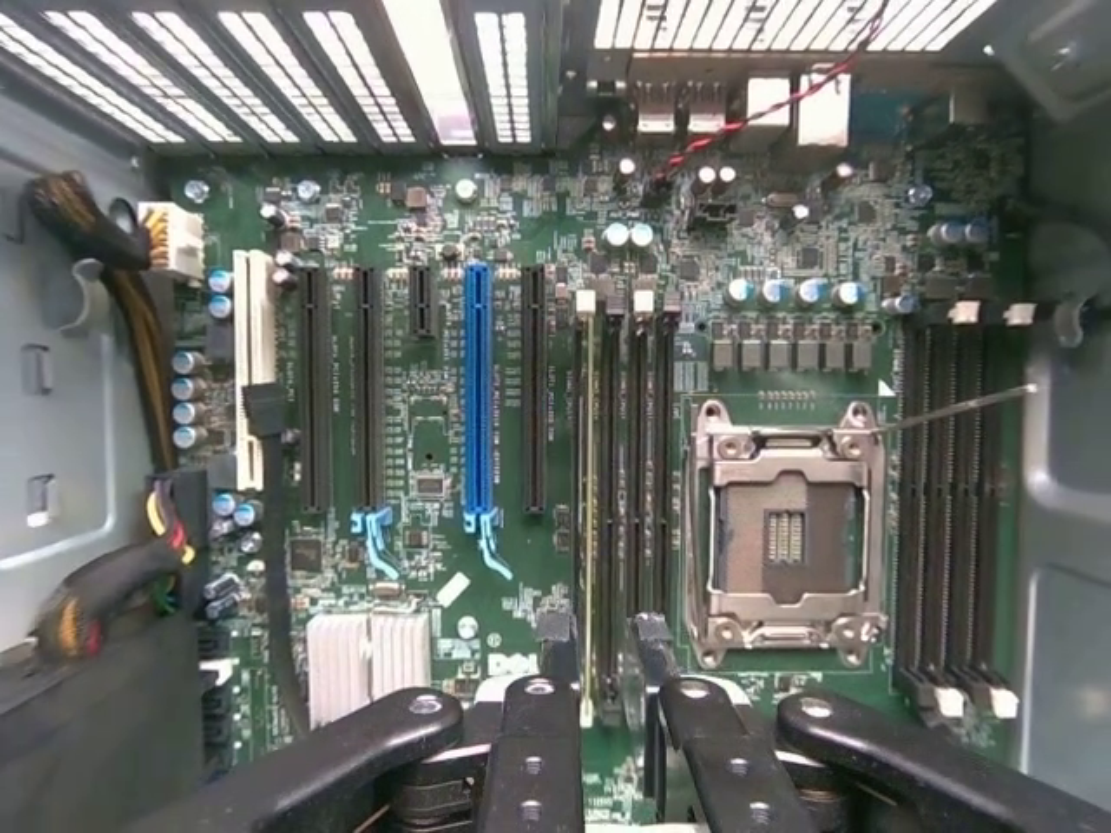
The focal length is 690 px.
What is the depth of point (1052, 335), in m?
0.25
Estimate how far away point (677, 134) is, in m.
0.25
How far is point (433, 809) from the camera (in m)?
0.09
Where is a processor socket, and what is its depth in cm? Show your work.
Position in the image: (785, 502)
Edges: (784, 427), (784, 648)
Size in the image = 648 − 427 = 221 px
True size ≈ 8.4 cm
Distance from the camera = focal length × true size / size in the image = 690 × 8.4 / 221 = 26.2 cm
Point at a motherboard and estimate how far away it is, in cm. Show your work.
Position in the image: (596, 386)
Edges: (212, 509), (1017, 430)
Size in the image = √((1017 − 212)² + (509 − 430)²) = 809 px
True size ≈ 30.6 cm
Distance from the camera = focal length × true size / size in the image = 690 × 30.6 / 809 = 26.1 cm
